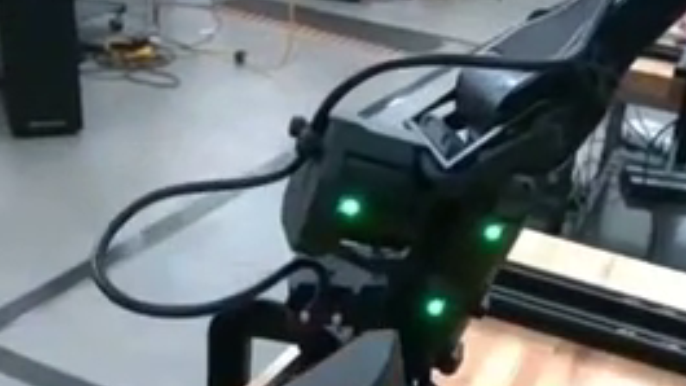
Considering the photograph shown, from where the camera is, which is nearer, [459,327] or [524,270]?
[459,327]

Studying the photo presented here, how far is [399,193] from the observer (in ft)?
1.429

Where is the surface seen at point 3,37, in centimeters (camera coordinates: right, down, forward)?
(-118.5, -55.0, 326.5)

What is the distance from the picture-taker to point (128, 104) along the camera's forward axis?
3.782 meters

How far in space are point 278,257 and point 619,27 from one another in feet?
7.381

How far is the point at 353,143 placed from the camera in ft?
1.428

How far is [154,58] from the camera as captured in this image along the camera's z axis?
4.352 m

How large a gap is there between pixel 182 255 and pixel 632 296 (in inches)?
80.20

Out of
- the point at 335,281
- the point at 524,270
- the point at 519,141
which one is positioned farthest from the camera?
the point at 524,270

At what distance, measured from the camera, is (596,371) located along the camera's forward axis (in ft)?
2.127

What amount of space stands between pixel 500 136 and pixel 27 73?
3.180m

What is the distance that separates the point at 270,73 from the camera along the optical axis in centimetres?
431.5

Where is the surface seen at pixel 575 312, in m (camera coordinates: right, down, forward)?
(0.202, 0.103, 0.701)

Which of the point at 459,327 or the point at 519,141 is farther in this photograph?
the point at 459,327

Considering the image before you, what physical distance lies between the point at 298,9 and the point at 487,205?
203.88 inches

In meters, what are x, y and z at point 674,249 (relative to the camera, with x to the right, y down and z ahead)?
(1.030, 0.176, 2.478)

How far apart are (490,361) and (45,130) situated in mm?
3054

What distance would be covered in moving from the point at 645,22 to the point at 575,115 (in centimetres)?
6.4

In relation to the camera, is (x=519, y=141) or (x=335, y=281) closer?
(x=519, y=141)

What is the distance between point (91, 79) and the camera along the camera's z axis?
13.324ft

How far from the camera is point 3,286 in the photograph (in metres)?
2.420

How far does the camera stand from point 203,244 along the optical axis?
106.52 inches

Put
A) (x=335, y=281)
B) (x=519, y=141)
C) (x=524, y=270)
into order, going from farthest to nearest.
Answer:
1. (x=524, y=270)
2. (x=335, y=281)
3. (x=519, y=141)
